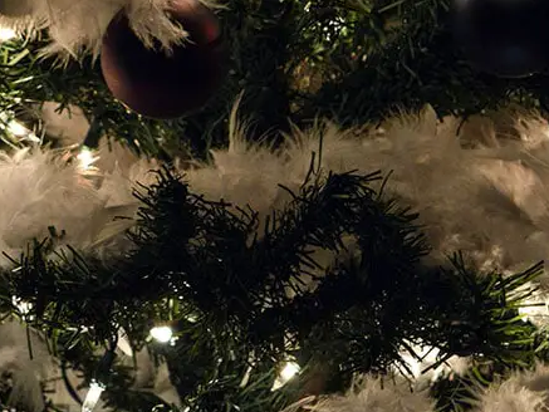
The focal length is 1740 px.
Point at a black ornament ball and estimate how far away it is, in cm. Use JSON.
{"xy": [513, 15], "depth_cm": 81.0}
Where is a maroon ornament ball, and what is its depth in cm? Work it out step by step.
Location: (163, 65)
Edges: (106, 84), (221, 42)
Span in pixels = √((221 - 106)² + (84 - 42)²) = 122 px
Physical span ≈ 5.7 cm
Distance from the camera = focal length × physical span / span in pixels = 1740 × 5.7 / 122 = 81.3 cm
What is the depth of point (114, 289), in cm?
79.0
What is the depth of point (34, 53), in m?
0.882
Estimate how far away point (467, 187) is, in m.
0.869
